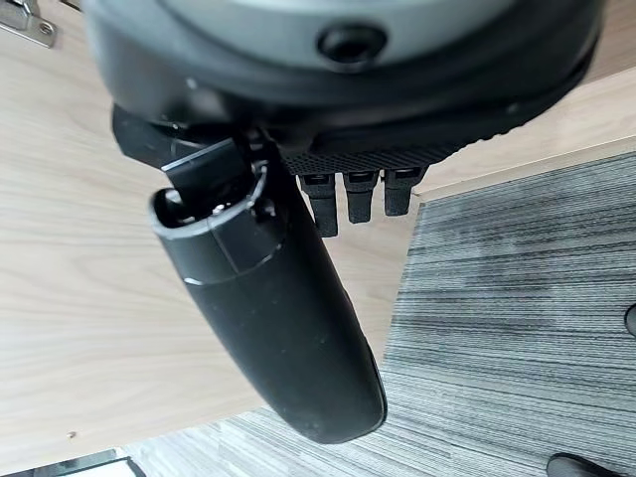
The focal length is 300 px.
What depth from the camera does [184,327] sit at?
0.374m

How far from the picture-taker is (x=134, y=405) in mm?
352

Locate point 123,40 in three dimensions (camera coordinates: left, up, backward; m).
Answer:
(0.027, 0.029, -0.043)

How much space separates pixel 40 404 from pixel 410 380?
0.657 m

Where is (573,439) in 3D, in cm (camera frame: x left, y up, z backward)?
(-43.0, -32.2, -49.5)

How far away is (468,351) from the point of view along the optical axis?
2.057 ft

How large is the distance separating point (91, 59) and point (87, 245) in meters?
0.171

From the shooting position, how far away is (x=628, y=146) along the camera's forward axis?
0.474 meters

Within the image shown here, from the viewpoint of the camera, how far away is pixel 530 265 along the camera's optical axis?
0.575 m

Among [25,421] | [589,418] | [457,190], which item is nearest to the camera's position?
[25,421]

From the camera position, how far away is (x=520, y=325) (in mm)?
572

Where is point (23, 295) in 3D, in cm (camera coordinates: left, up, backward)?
(26.3, -4.4, -26.9)

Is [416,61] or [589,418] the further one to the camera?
[589,418]

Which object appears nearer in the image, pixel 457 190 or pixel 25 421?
pixel 25 421

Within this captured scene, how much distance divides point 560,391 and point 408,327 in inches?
11.53

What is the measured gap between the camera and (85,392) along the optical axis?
316 millimetres

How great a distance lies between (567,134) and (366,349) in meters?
0.633

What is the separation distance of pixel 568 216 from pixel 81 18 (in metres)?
0.739

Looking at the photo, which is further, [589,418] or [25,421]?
[589,418]

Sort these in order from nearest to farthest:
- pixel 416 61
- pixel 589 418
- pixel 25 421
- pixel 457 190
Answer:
pixel 416 61 → pixel 25 421 → pixel 589 418 → pixel 457 190

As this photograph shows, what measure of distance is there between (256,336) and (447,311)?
688mm

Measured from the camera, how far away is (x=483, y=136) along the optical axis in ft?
0.199

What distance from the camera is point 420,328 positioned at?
704 millimetres
